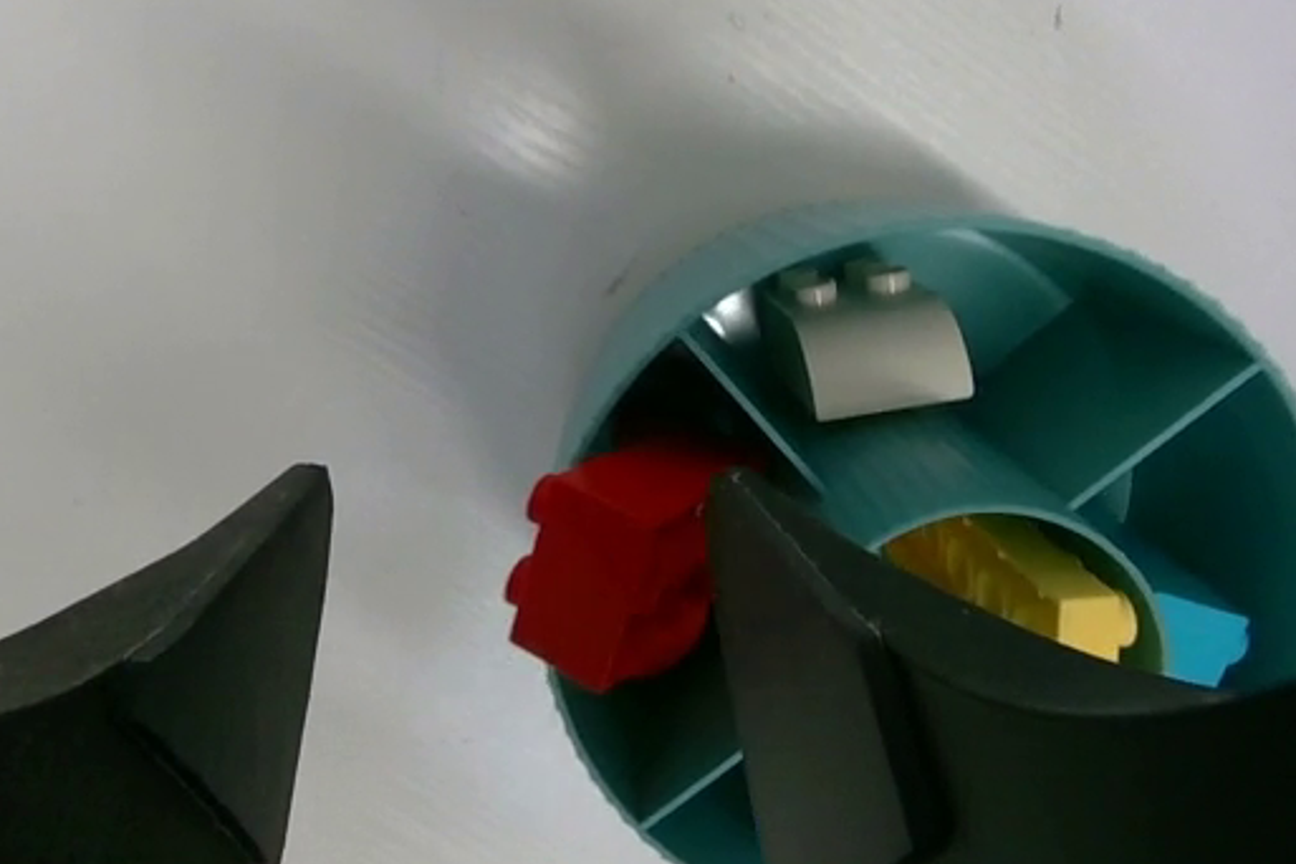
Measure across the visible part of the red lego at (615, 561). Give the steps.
True size ≈ 4.6 cm
Edge pixels: (591, 688), (638, 445)
Size in pixels = √((638 - 591)² + (688 - 445)²) = 248 px
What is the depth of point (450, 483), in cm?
28.5
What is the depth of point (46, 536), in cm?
29.6
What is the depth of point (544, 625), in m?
0.167
